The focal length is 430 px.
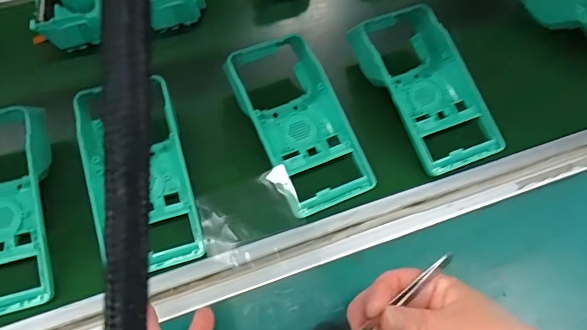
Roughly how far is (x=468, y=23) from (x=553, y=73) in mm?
129

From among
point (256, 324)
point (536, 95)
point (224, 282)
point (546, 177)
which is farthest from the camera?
point (536, 95)

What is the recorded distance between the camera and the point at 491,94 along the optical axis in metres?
0.602

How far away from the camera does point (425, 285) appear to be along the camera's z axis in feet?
0.957

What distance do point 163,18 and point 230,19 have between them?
8.2 centimetres

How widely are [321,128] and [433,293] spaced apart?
0.623 ft

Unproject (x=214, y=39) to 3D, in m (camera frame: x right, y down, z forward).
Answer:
(-0.097, -0.155, 0.534)

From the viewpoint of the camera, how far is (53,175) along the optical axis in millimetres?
401

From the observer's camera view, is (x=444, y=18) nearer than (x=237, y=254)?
No

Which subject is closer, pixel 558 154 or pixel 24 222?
pixel 24 222

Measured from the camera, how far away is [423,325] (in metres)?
0.259

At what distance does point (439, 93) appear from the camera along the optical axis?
438 mm

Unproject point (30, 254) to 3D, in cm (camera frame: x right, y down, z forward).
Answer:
(-21.3, 7.2, 35.0)

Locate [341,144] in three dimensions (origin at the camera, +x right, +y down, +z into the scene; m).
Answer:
(0.044, -0.019, 0.401)

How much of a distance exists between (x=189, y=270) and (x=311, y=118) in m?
0.179

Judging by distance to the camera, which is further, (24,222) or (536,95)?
(536,95)

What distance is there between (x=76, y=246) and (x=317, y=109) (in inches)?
9.95

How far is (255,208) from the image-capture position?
377 millimetres

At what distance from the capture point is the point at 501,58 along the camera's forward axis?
576mm

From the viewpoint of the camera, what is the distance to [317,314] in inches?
12.56

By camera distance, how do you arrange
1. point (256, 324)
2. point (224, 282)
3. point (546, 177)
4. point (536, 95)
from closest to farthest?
1. point (256, 324)
2. point (224, 282)
3. point (546, 177)
4. point (536, 95)

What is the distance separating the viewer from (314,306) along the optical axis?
32.4 centimetres

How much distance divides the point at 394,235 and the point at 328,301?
0.280ft
